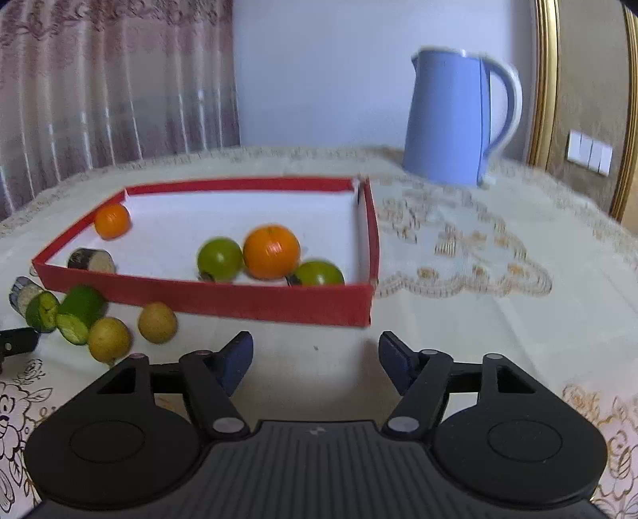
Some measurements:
The red tray at pixel 207,297 sits seven inches from the camera.
Between the blue kettle at pixel 459,117 and the orange at pixel 272,250, the lens is nearest to the orange.
In this image, the depth of the spot at 562,219 is roughly fourteen inches.
From the camera's viewpoint, the farther of the spot at 305,121 and the spot at 125,353 is the spot at 305,121.
Between the spot at 556,228 and the spot at 288,13, the object deeper in the scene is the spot at 288,13.
